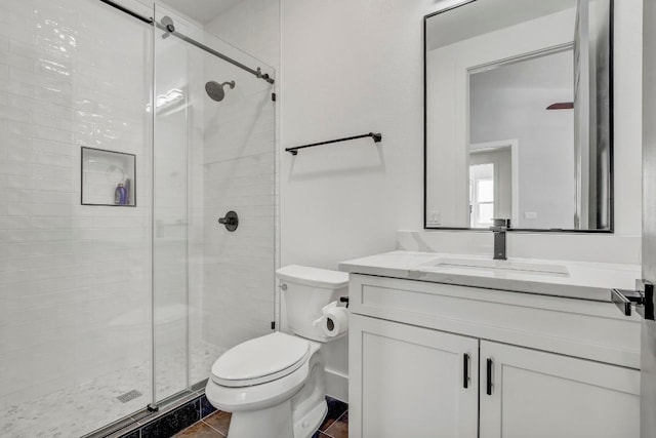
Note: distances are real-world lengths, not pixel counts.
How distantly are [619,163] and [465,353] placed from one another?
89cm

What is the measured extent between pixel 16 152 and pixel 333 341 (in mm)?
1930

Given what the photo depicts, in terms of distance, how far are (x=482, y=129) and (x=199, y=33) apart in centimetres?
163

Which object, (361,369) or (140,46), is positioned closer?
(361,369)

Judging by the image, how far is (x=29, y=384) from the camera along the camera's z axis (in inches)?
69.1

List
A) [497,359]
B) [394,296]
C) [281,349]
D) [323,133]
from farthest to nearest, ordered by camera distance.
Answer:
[323,133], [281,349], [394,296], [497,359]

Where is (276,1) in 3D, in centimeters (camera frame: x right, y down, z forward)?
(-34, -144, 217)

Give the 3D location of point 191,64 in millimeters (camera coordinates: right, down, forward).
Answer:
(-778, -880, 1870)

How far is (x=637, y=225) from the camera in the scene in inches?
45.3

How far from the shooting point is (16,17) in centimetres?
173

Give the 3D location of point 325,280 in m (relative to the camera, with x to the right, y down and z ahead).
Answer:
(-0.01, 0.30, 1.59)

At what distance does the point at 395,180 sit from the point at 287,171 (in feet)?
2.42

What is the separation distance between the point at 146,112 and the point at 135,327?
1456 mm

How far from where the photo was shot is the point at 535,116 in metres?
1.34

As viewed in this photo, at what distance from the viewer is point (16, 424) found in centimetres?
157

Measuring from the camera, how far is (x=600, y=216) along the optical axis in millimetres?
1218

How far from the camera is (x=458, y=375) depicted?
102cm

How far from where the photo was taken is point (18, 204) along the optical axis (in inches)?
68.5

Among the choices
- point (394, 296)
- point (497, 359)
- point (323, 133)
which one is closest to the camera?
point (497, 359)

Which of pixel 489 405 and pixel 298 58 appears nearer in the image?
pixel 489 405

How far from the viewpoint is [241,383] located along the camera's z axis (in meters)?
1.24

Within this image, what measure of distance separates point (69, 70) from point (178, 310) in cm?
153

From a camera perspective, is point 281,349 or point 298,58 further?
point 298,58
